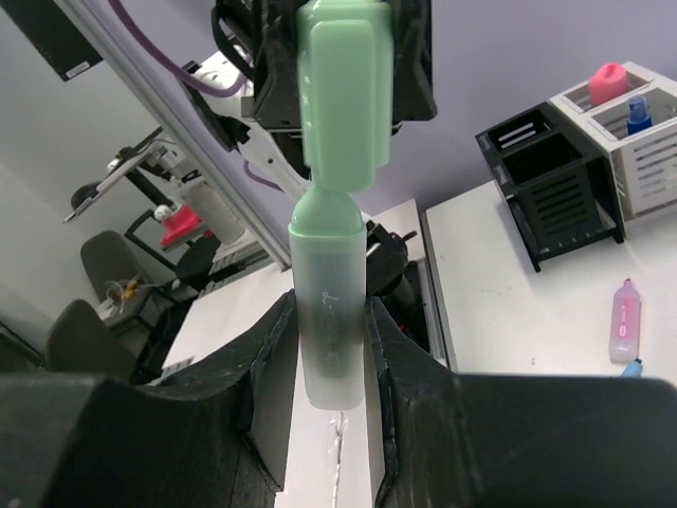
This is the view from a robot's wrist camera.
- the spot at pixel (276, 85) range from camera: 4.7 inches
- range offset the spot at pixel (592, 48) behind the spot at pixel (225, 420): 23.6 inches
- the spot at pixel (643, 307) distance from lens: 16.9 inches
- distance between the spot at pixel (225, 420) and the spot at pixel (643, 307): 19.5 inches
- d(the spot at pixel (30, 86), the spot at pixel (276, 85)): 99.5 inches
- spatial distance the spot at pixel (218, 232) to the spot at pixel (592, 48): 38.1 inches
